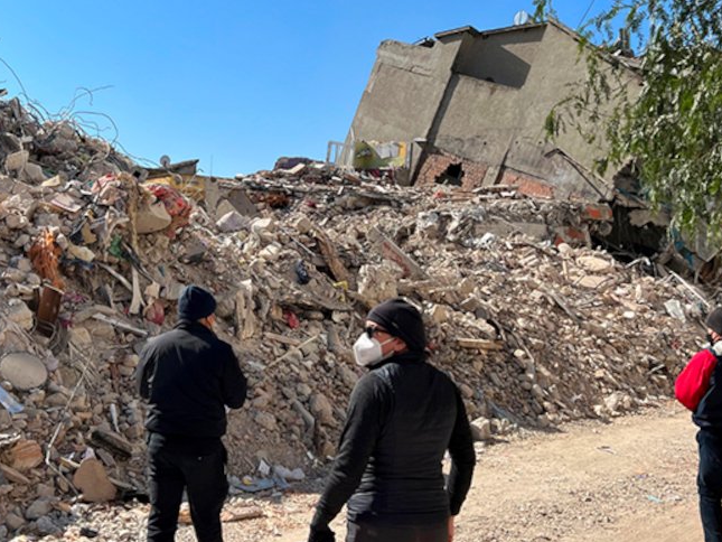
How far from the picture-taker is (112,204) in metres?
7.55

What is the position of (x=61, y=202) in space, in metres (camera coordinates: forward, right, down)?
(7.42, -2.79, -0.64)

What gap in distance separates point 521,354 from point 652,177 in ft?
13.1

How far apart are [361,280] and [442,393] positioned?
6.77 m

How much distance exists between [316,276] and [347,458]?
6.88 meters

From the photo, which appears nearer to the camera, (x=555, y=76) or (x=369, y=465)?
(x=369, y=465)

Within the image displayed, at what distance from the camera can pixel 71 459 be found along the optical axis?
5.59m

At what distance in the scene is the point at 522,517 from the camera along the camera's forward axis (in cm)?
580

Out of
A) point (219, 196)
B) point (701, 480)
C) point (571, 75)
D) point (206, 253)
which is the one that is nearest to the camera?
point (701, 480)

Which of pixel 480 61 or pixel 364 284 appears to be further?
pixel 480 61

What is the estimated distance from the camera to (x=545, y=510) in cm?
602

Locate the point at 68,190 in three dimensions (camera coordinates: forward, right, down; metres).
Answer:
(7.75, -2.84, -0.78)

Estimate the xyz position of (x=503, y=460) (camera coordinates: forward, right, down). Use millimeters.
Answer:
(7476, 1269, 1704)

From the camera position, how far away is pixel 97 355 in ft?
21.6

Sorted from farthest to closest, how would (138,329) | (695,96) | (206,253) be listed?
(206,253)
(138,329)
(695,96)

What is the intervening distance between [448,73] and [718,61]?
17.6 m

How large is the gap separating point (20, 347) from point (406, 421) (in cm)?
426

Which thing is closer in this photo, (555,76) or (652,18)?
(652,18)

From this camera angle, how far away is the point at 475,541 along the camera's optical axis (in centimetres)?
527

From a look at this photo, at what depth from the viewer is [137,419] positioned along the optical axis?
6.22 metres

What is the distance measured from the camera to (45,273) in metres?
6.79

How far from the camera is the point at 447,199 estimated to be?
18626 millimetres

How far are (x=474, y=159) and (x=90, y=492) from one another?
58.5 feet
